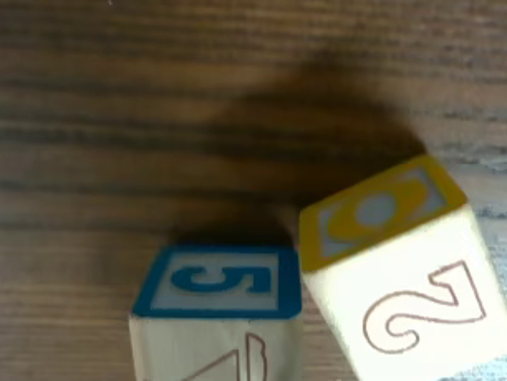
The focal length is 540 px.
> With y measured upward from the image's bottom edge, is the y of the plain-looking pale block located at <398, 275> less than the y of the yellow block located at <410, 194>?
yes
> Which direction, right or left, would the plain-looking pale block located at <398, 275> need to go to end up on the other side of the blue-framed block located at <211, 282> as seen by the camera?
left
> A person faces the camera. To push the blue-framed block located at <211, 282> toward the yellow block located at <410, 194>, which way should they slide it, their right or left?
left
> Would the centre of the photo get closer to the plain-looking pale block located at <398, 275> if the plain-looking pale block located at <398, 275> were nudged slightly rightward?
no
